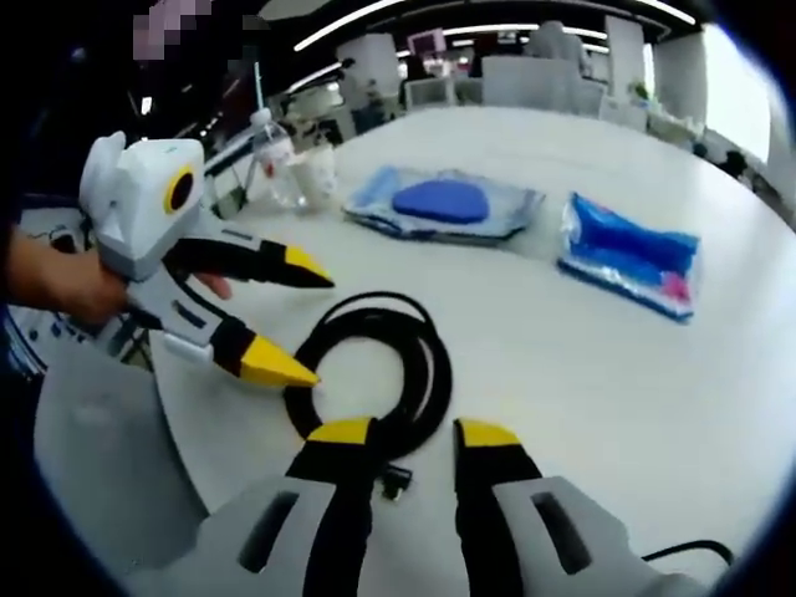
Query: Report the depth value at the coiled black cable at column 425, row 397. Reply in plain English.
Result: Looks like 5.4in.
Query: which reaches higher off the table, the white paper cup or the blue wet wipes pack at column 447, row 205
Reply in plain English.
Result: The white paper cup is taller.
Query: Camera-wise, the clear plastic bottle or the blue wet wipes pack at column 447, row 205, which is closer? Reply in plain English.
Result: It looks like the blue wet wipes pack is nearer.
